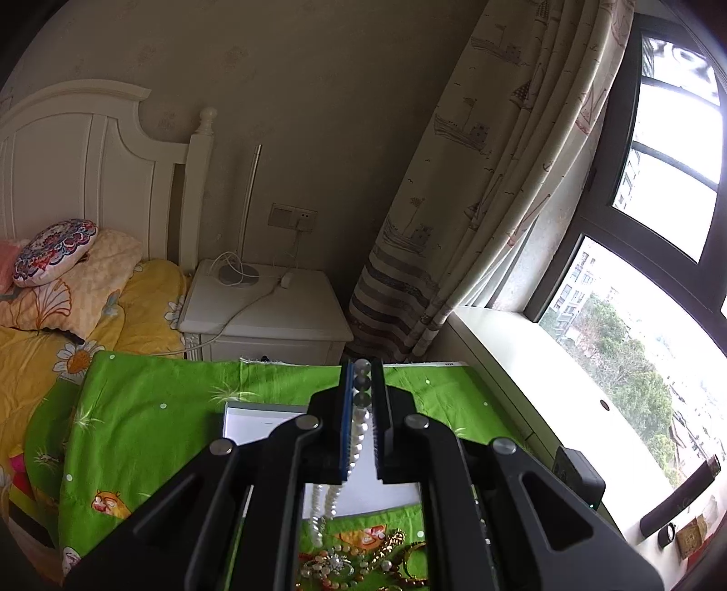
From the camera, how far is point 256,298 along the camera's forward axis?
86.1 centimetres

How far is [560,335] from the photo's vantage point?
0.83 m

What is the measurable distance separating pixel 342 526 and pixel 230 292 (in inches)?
30.12

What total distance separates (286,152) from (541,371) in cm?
104.3

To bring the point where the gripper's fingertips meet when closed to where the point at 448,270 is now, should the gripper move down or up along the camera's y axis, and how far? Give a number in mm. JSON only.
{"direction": "up", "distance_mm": 112}

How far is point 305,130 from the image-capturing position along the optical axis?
82.8 centimetres

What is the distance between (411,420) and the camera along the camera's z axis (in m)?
0.08

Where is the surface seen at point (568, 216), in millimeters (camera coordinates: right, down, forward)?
(705, -284, 739)

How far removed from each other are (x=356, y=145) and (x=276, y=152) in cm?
29.0

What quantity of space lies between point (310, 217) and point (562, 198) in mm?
903

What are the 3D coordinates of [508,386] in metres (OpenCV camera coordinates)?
(0.330, 0.196, 0.549)

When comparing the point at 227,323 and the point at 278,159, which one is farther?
the point at 278,159

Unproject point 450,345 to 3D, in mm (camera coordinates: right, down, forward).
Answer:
(243, 126, 737)

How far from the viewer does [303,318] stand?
85.6 cm

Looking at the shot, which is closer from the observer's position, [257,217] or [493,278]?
[493,278]

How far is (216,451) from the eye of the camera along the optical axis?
61 millimetres

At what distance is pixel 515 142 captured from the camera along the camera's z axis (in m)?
0.56

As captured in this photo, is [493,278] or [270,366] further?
[493,278]

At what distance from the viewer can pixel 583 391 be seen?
0.58 m

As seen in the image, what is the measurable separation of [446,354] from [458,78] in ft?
2.86

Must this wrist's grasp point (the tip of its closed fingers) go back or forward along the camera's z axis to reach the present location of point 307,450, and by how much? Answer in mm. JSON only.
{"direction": "back", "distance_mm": 58}

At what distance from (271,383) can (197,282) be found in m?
0.59

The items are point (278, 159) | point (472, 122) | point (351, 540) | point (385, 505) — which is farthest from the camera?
point (278, 159)

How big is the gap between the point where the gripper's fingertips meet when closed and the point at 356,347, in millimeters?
829

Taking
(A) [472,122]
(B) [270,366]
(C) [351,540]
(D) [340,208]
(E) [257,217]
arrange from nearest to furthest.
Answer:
(C) [351,540], (B) [270,366], (A) [472,122], (E) [257,217], (D) [340,208]

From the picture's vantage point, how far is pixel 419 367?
0.60m

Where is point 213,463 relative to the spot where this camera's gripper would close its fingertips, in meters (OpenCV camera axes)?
(-0.038, 0.008, -0.074)
